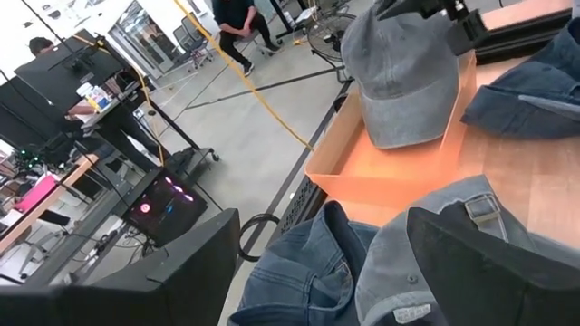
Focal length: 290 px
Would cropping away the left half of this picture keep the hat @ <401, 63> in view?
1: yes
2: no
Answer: 1: yes
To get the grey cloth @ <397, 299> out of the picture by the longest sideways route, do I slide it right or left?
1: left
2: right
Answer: 1: left
